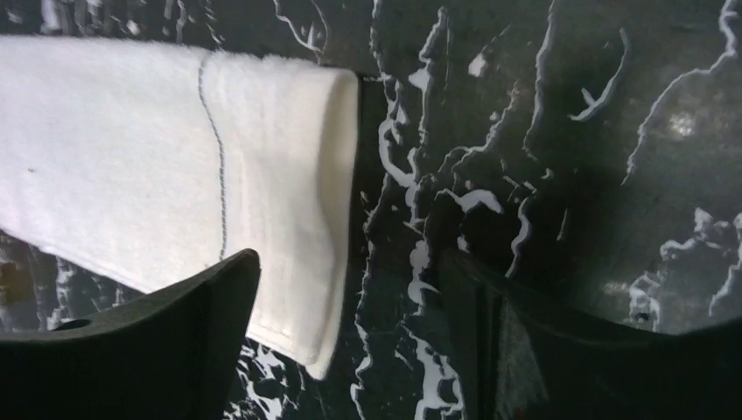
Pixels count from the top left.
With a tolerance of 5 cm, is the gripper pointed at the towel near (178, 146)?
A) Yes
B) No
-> B) No
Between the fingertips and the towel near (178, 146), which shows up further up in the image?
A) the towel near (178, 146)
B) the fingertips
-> A) the towel near (178, 146)
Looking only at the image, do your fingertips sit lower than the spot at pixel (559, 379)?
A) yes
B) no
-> B) no
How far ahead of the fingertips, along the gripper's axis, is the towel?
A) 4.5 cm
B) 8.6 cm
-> B) 8.6 cm
